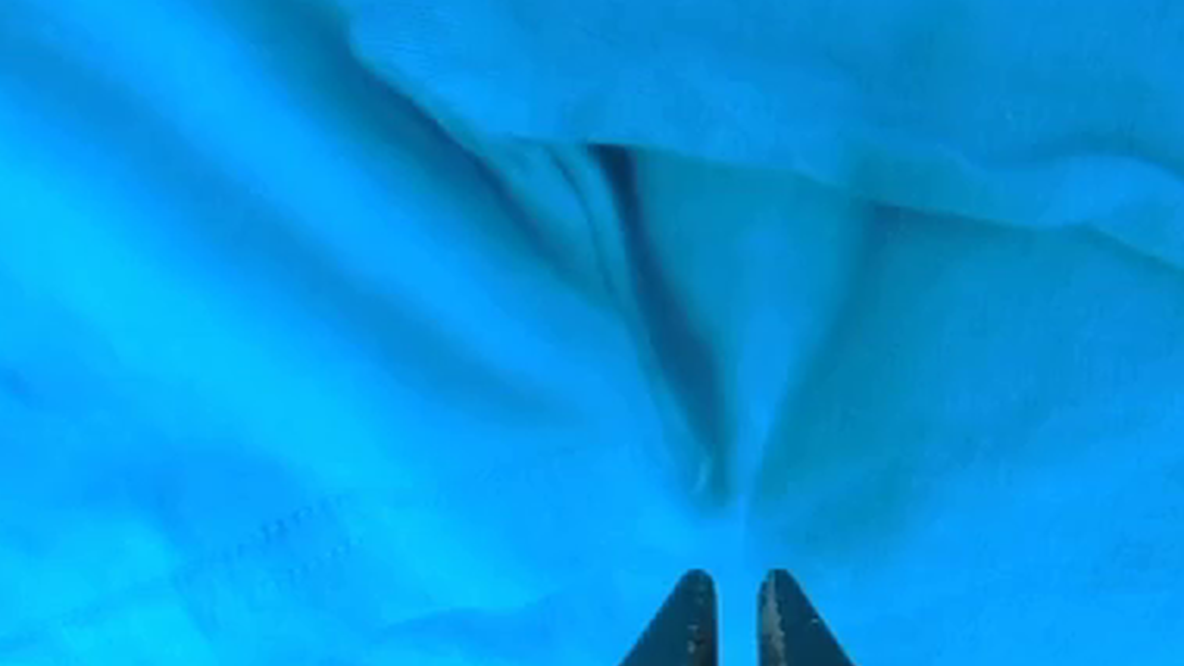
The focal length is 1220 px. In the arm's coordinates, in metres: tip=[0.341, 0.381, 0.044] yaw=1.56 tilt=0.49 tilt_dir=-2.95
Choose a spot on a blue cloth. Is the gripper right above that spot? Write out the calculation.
Blue cloth: pixel (1113, 186)
Spot straight below the gripper: (755, 534)
Gap right in the image ≈ 0.042 m
Gap up in the image ≈ 0.049 m
Image right, in the arm's axes = (cos(yaw), sin(yaw)) = (cos(1.56), sin(1.56)) = (0.011, 1.000)
Image up, in the arm's axes = (-sin(yaw), cos(yaw)) = (-1.000, 0.011)
Move = gap right · image right + gap up · image up = 0.042 · (0.011, 1.000) + 0.049 · (-1.000, 0.011) = (-0.049, 0.043) m
Goal = tip + move = (0.341, 0.381) + (-0.049, 0.043) = (0.292, 0.424) m
Length of the move = √((-0.049)² + 0.043²) = 0.065 m
Lined up (within 0.02 m)? 0.065 ≥ 0.02, so no
